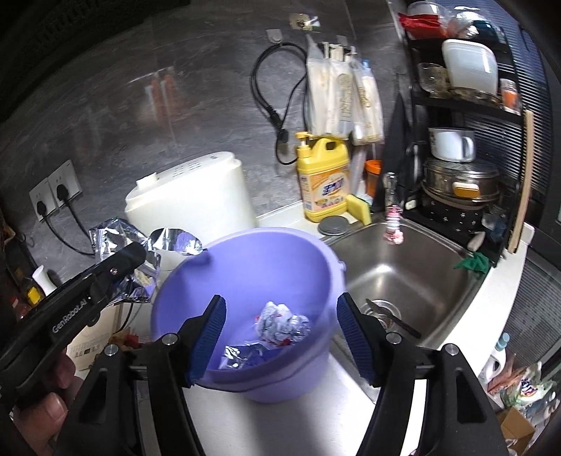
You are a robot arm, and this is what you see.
The distance between the camera and the wrapper seen at (x=119, y=246) comes out to five inches.
Measured from the camera, the spot at (x=432, y=103) is fourteen inches away.
The picture puts the yellow sponge seen at (x=359, y=209) at a depth of twenty-one inches.
The distance between the lens and the knife seen at (x=389, y=316) is nineteen inches.
From where the picture was taken, the white counter seen at (x=281, y=421) is about eight inches away.
As for the big white machine seen at (x=196, y=196) and the metal sink seen at (x=414, y=267), the farther away is the metal sink.
